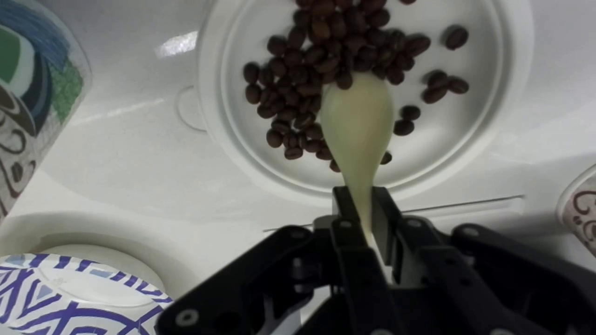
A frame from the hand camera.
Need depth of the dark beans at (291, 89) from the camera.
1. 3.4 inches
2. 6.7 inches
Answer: 2.
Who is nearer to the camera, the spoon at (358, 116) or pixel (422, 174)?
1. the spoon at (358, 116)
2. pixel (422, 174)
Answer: 1.
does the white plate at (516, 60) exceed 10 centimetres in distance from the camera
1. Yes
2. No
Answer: 1.
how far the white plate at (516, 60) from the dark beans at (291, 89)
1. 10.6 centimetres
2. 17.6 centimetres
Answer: 1.
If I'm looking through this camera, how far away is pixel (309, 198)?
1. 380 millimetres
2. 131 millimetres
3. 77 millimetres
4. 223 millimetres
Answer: 4.
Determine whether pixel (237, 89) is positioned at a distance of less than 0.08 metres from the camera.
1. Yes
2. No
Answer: 2.
